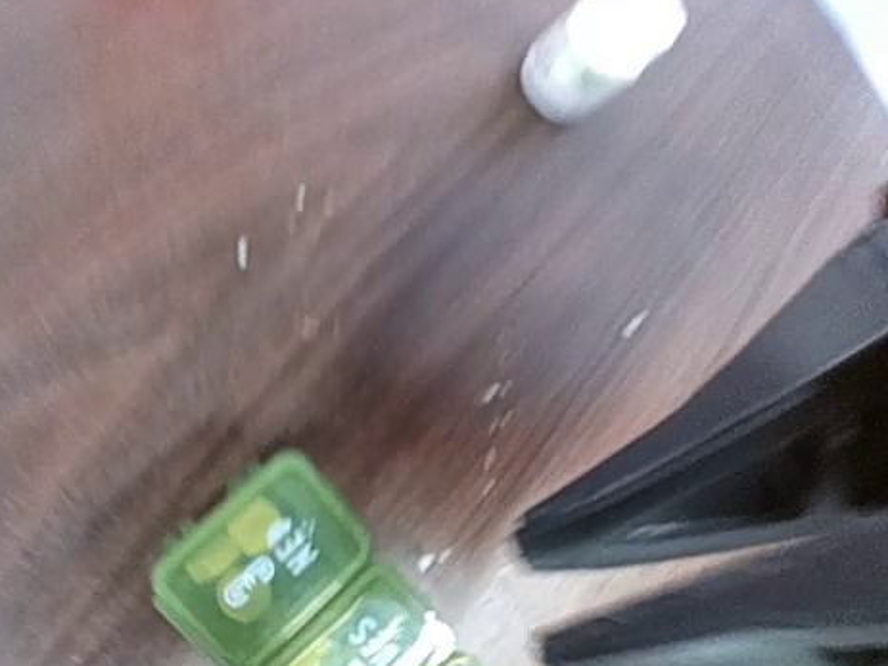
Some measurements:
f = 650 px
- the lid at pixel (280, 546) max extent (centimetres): 4.1
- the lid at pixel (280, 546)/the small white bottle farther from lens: small white bottle
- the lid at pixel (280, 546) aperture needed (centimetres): 2.9
